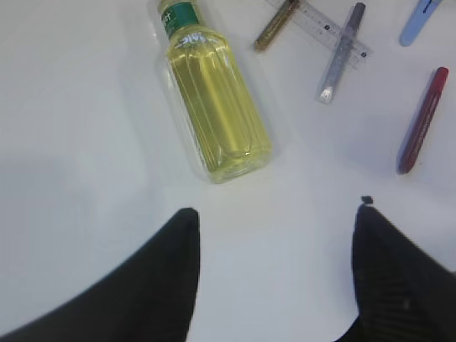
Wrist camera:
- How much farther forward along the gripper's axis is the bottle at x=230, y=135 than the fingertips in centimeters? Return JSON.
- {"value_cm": 22.4}
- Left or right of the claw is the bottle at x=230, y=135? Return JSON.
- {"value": "left"}
